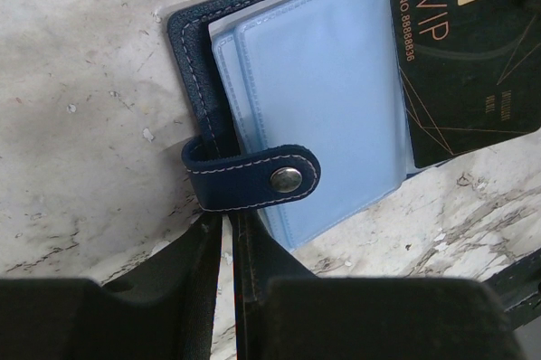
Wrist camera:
Working leftmost-first in the camera view, which should be grasped before the other, the strap near (249, 183) or the dark grey card near (475, 58)? the strap
If my eyes are on the strap near (249, 183) and I'm where the camera is, should I glance left or right to spot the dark grey card near (475, 58)? right
Which of the strap near (249, 183) or the dark grey card near (475, 58) survives longer if the picture is cropped upward from its bottom? the dark grey card
